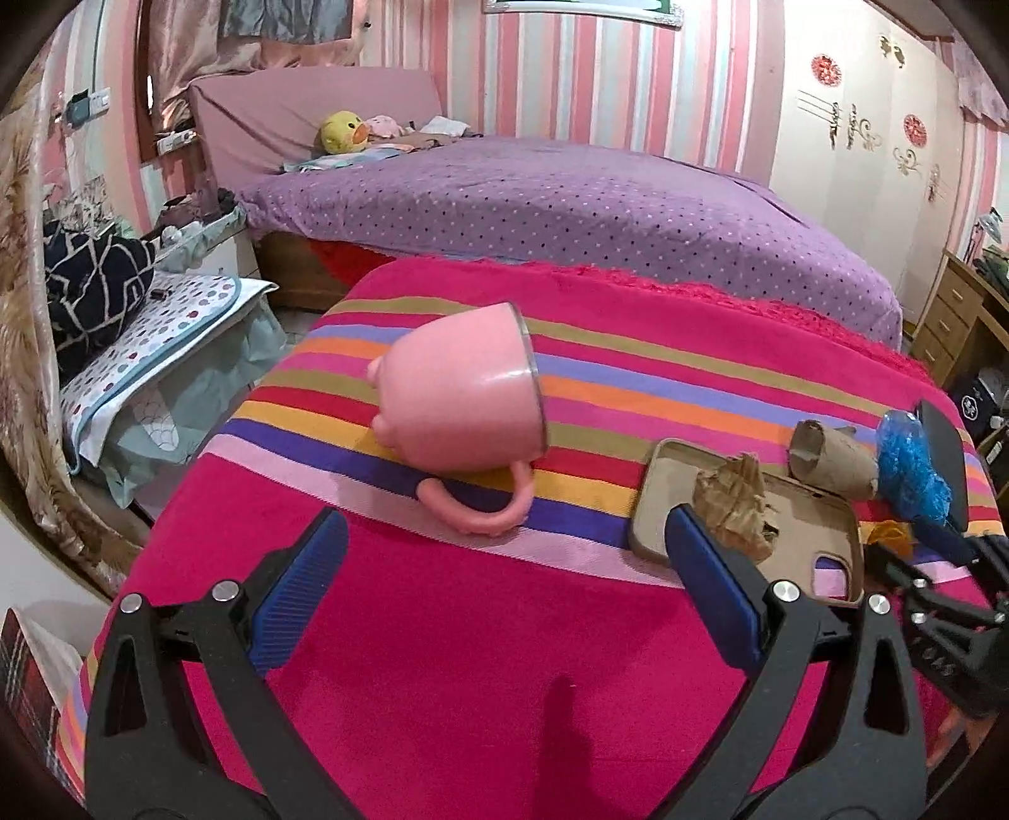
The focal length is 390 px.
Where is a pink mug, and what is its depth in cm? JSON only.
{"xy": [460, 402], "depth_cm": 15.6}
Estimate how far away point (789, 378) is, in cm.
24.8
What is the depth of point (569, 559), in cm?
16.2
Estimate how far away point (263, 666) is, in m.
0.054
